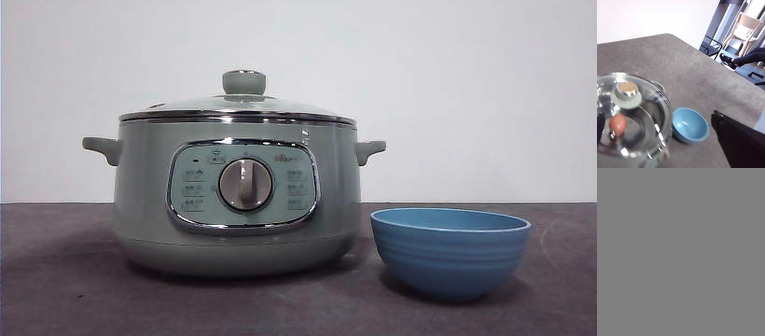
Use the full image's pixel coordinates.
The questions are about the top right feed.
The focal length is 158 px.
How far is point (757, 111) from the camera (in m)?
0.722
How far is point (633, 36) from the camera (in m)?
1.008
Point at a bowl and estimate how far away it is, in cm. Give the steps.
Location: (689, 125)
Endpoints: (690, 109), (690, 144)
Size in pixels = 144 - 109 = 35 px
Actual size ≈ 11.7 cm
Depth = focal length * actual size / size in pixels = 158 * 11.7 / 35 = 52.8 cm
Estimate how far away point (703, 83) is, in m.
0.796
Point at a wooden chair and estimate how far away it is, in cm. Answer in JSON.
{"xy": [746, 26], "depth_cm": 270.1}
